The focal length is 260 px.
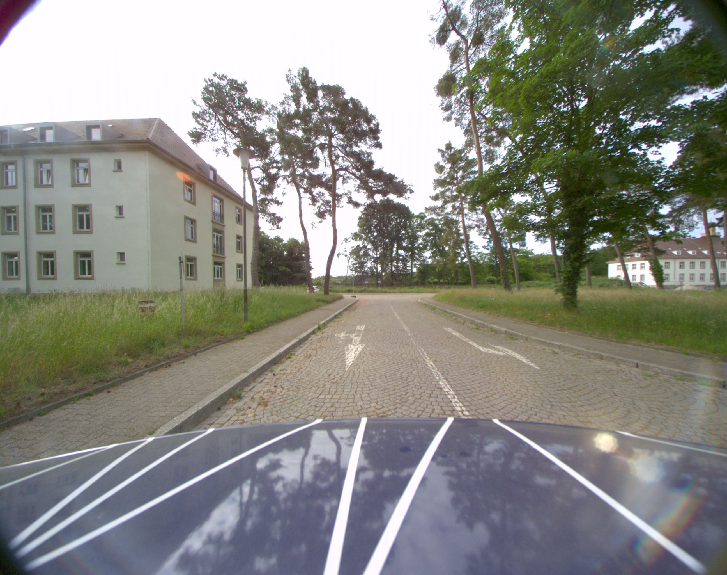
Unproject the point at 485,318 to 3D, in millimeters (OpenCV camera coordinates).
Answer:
(5568, 1291, 11801)

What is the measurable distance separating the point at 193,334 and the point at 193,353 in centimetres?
89

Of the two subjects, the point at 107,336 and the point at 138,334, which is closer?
the point at 107,336

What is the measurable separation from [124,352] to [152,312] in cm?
202

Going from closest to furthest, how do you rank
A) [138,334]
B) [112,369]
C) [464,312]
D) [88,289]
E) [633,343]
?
[112,369], [138,334], [633,343], [464,312], [88,289]

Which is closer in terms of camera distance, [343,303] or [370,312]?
[370,312]

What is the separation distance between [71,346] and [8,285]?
28.1 m

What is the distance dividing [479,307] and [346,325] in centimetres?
789

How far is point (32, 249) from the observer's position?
64.4ft

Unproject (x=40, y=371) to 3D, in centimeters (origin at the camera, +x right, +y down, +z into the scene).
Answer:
(-435, 108, 342)

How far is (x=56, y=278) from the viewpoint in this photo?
19630 mm

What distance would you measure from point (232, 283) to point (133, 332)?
89.1 feet

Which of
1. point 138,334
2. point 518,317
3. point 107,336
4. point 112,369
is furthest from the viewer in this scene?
point 518,317

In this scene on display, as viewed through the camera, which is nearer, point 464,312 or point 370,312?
point 464,312

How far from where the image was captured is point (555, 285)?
8.65 m

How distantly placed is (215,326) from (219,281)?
23.1m

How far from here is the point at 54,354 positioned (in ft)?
12.3

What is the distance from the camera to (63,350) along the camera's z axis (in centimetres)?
399

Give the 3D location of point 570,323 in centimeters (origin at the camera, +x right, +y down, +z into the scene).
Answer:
(648, 105, 805)

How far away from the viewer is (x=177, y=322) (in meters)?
5.86

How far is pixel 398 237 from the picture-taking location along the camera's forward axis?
76.6 meters

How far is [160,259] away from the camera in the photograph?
789 inches

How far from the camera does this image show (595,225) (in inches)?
352
